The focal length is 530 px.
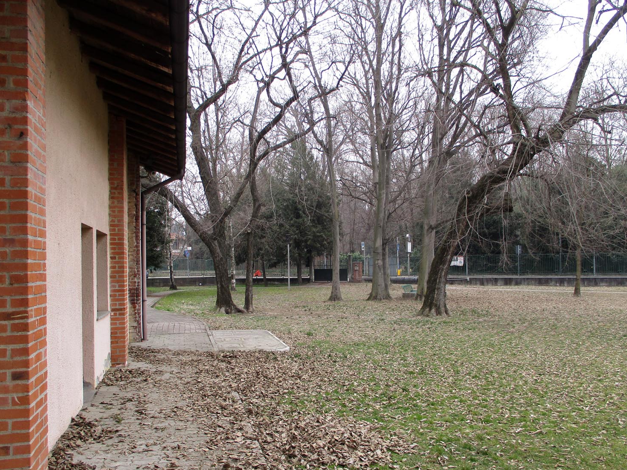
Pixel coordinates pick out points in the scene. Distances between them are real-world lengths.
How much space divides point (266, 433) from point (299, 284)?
114 ft

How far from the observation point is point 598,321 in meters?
14.9

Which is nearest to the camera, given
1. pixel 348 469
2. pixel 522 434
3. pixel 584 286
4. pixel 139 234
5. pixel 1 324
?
pixel 1 324

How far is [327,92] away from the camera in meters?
16.9

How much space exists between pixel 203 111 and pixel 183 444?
43.5 feet

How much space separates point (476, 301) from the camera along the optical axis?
72.7 ft

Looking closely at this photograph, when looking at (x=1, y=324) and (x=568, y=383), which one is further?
(x=568, y=383)

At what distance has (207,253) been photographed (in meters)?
50.6

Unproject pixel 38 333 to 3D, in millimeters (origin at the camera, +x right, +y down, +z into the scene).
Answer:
(-1619, 582, 3131)

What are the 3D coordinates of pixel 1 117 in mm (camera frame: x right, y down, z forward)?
(-1717, -649, 2934)

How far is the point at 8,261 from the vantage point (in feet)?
9.54

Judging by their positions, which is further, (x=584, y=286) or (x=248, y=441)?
(x=584, y=286)

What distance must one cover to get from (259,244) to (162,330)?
84.6ft

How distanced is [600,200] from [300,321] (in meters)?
8.72

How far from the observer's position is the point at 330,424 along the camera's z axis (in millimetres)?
5504

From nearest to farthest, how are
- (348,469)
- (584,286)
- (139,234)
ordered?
1. (348,469)
2. (139,234)
3. (584,286)

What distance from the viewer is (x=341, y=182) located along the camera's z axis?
25.1m

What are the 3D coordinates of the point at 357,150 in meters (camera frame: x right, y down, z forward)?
(1.92, -3.70, 23.21)

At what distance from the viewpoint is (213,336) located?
40.3 feet

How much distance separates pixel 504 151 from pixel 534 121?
1131mm

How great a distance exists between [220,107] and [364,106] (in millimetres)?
6244

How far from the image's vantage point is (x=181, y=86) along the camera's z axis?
492cm

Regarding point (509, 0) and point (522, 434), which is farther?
point (509, 0)
